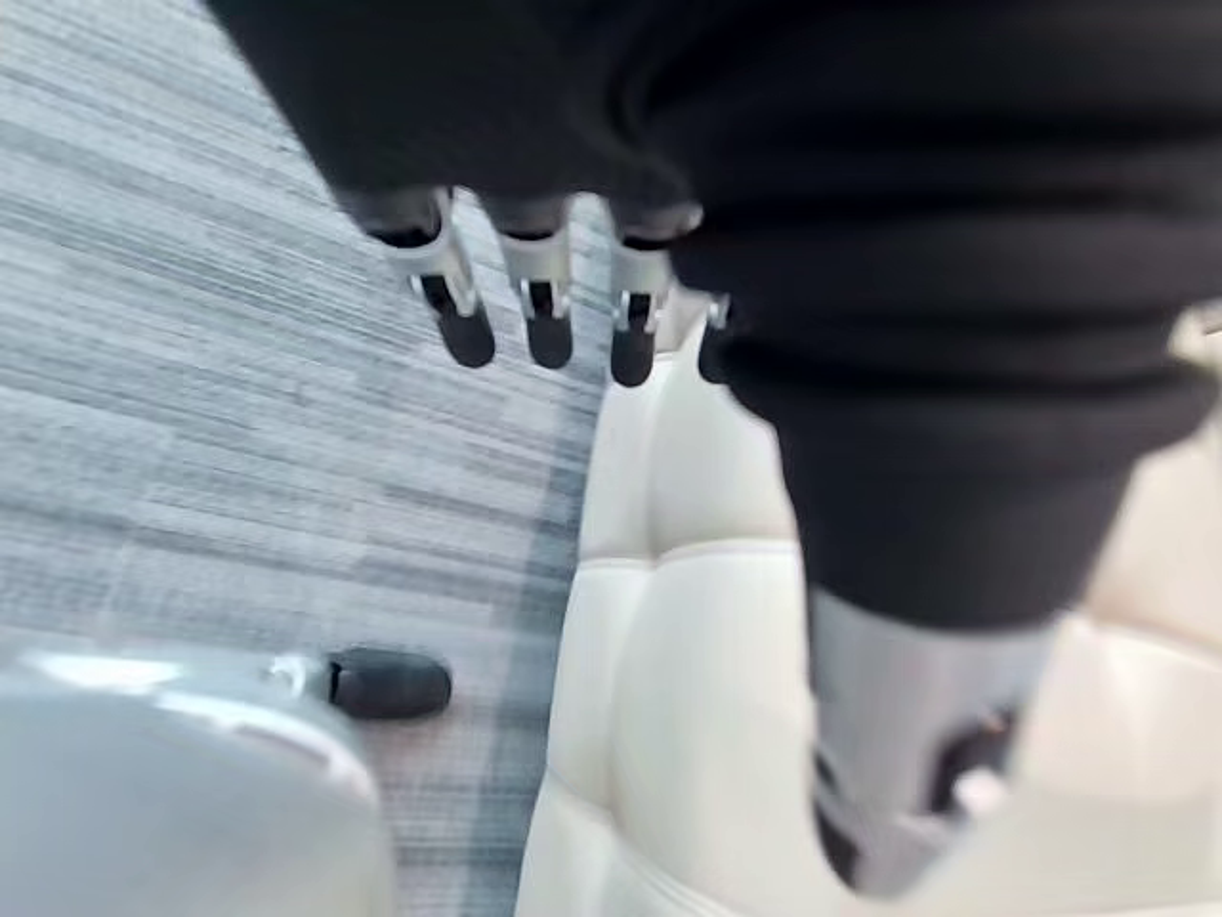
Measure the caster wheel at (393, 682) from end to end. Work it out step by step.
Actual size ~ 9.9 cm
Endpoints: (331, 682), (451, 682)
Size in the image = 451 - 331 = 120 px
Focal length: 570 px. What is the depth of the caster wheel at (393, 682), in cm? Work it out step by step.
Depth = focal length * actual size / size in the image = 570 * 9.9 / 120 = 47.0 cm
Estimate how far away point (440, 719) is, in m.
0.54
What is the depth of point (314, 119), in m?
0.06
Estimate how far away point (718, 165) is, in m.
0.05
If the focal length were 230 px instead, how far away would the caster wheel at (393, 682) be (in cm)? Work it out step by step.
Depth = focal length * actual size / size in the image = 230 * 9.9 / 120 = 19.0 cm
